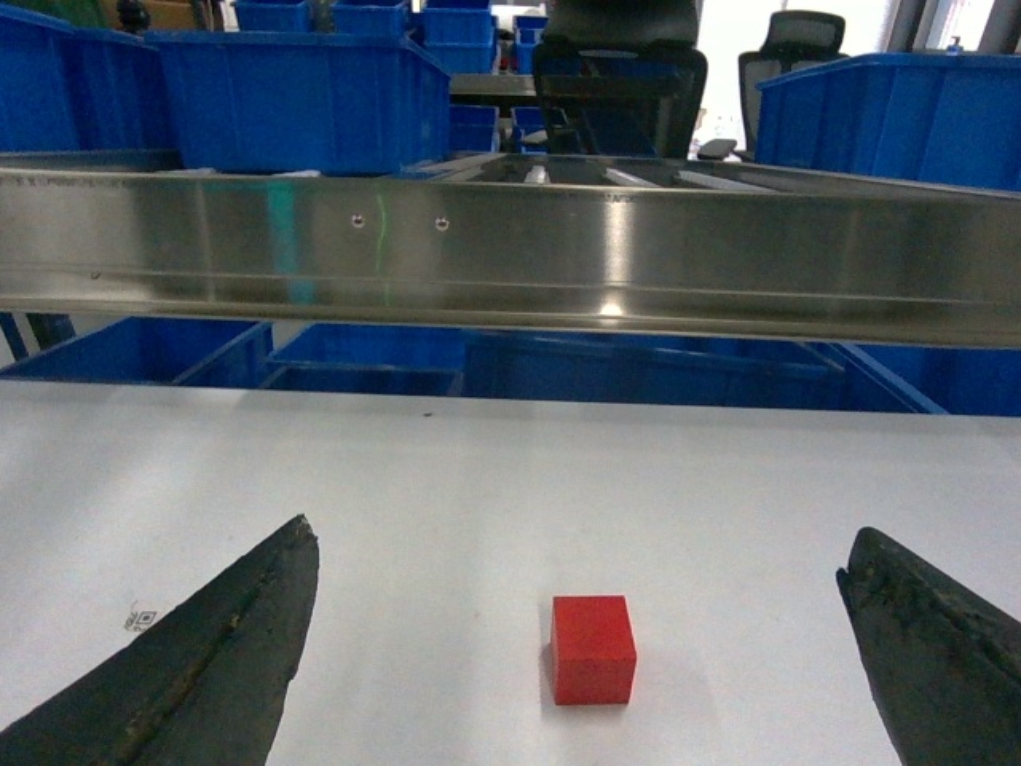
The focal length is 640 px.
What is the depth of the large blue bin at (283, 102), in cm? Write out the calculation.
True size ≈ 38.8 cm
Edges: (171, 99), (447, 108)
Apparent size = sqrt((447 - 171)^2 + (108 - 99)^2) = 276 px
Distance = focal length * true size / apparent size = 640 * 38.8 / 276 = 90.0 cm
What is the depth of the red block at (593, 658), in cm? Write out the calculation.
True size ≈ 4.6 cm
Edges: (591, 598), (595, 704)
Apparent size = sqrt((595 - 591)^2 + (704 - 598)^2) = 106 px
Distance = focal length * true size / apparent size = 640 * 4.6 / 106 = 27.8 cm
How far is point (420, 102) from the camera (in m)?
0.933
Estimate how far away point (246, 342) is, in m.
1.300
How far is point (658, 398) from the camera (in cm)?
79.1
